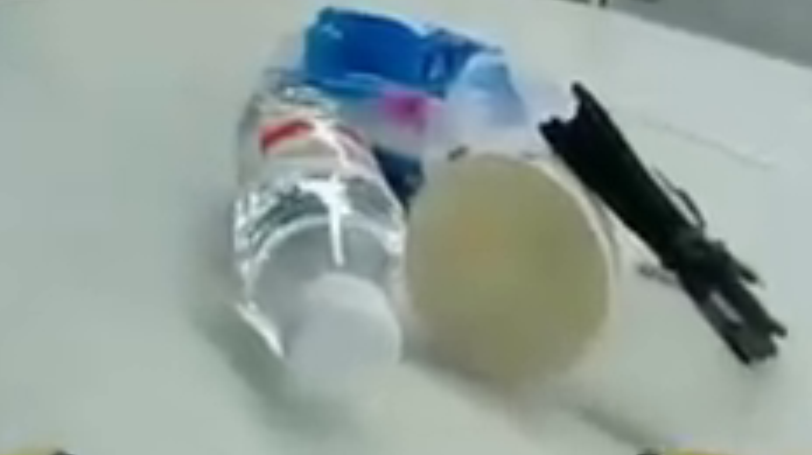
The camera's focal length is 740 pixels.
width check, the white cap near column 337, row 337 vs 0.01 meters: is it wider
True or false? True
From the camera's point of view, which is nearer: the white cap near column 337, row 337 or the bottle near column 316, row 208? The white cap
